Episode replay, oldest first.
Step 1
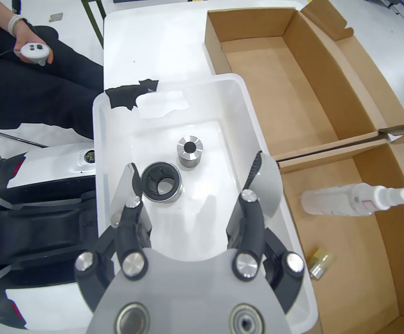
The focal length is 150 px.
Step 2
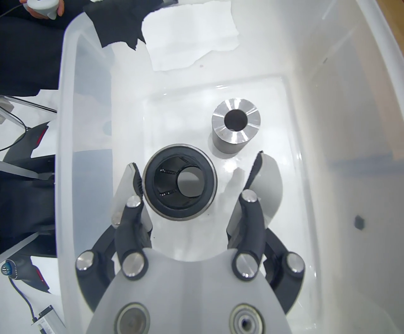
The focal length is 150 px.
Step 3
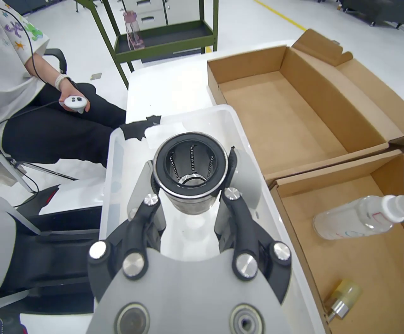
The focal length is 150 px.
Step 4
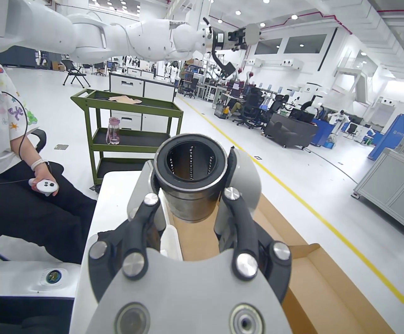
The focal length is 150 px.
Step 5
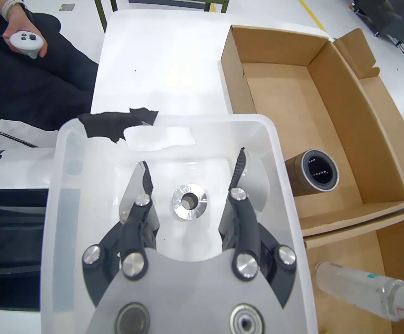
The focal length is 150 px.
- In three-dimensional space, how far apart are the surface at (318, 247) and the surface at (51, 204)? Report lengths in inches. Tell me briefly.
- Roughly 12.4 inches in a straight line.
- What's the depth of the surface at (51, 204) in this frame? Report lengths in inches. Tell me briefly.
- The camera is 4.2 inches from the surface at (51, 204).
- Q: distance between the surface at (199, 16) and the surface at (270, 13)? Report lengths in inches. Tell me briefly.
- It comes to 70.4 inches.
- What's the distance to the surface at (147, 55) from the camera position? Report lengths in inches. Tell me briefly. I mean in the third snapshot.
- 35.8 inches or so.
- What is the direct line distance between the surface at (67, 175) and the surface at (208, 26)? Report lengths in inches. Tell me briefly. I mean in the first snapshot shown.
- approx 22.8 inches
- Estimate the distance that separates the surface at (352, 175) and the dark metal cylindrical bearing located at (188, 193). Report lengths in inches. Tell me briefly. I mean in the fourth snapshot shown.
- About 155.1 inches, straight-line.
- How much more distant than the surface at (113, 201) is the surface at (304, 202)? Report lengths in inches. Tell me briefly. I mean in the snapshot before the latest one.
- 45.1 inches more distance.
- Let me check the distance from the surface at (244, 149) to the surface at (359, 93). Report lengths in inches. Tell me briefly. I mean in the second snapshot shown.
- About 3.9 inches, straight-line.
